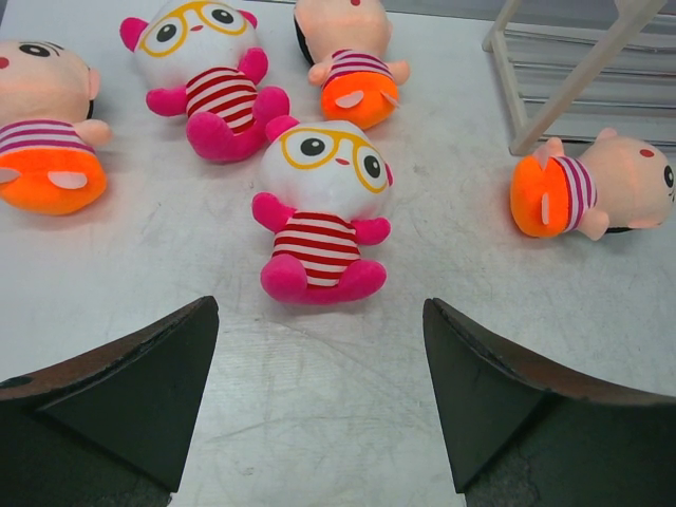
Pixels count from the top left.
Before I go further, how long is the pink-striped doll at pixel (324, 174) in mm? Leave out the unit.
169
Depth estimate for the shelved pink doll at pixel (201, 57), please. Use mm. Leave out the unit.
411
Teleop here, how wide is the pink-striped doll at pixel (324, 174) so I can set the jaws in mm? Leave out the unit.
117
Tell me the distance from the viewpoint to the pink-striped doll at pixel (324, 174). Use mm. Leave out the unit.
364
